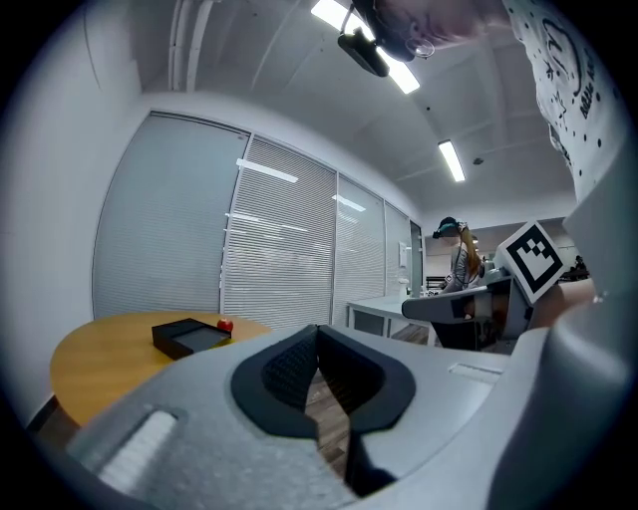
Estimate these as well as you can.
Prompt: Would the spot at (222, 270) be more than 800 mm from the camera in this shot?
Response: yep

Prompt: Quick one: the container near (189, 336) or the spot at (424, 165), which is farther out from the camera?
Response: spot at (424, 165)

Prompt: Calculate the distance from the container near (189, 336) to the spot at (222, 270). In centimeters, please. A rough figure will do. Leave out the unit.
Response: 69

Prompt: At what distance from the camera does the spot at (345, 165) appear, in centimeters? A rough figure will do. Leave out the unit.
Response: 204

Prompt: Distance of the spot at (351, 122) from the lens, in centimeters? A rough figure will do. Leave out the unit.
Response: 206

